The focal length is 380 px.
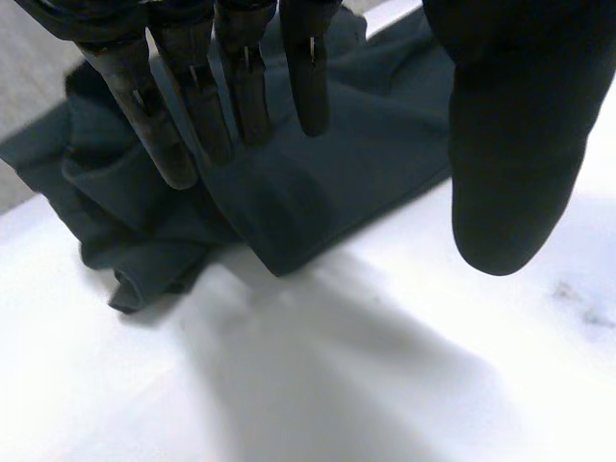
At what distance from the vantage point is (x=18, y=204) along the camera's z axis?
57.0 cm

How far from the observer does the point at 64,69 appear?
0.563m

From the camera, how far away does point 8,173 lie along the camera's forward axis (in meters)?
0.557

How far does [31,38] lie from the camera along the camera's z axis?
1.738 ft

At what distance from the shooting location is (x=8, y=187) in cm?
56.1
